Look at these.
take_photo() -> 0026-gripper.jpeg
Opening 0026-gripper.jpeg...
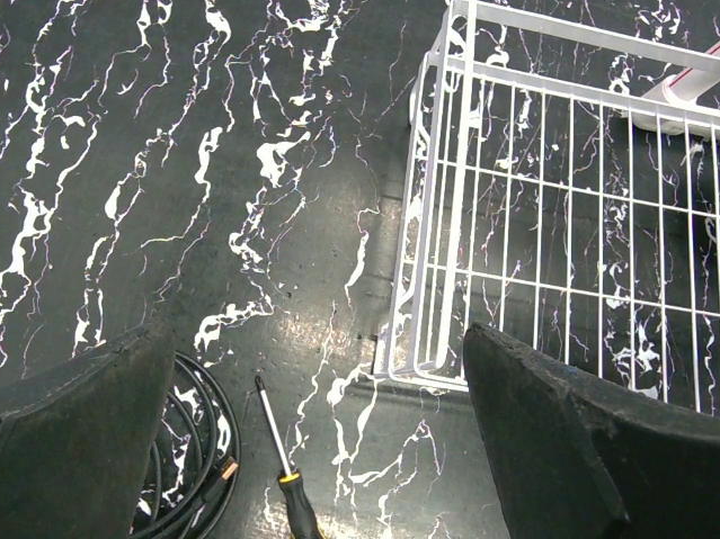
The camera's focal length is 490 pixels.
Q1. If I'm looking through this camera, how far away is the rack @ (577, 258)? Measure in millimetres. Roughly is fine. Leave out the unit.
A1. 437

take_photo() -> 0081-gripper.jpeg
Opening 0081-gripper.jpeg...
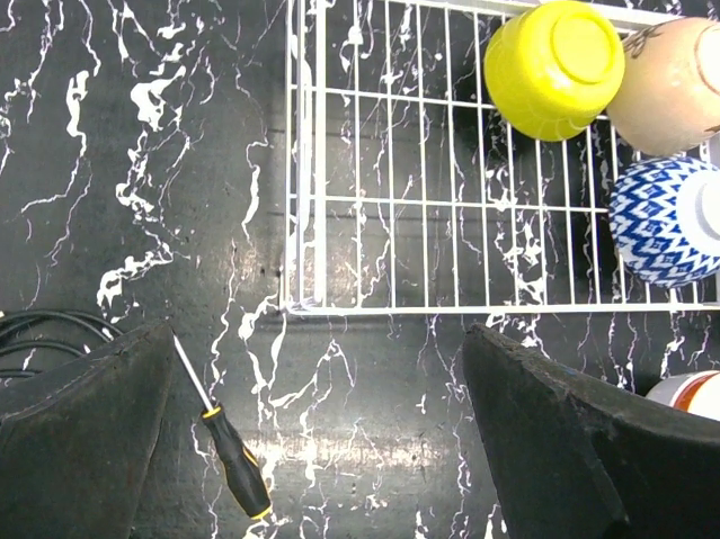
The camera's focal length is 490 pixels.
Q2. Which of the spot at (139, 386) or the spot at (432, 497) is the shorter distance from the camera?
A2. spot at (139, 386)

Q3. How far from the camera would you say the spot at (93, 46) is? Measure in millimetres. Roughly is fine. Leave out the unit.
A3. 365

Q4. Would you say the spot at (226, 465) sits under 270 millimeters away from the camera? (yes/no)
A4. no

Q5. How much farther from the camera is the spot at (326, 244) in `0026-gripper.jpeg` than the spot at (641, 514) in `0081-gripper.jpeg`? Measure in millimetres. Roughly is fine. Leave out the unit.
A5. 323

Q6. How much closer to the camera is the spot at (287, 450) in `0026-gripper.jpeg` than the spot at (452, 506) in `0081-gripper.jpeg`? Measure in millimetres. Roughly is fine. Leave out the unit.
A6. 61

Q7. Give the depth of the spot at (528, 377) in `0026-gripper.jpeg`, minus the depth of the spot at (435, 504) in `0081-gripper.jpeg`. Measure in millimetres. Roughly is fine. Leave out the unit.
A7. -300

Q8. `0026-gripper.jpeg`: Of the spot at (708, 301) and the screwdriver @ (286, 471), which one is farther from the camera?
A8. spot at (708, 301)

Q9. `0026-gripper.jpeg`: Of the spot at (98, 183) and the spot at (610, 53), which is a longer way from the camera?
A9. spot at (610, 53)

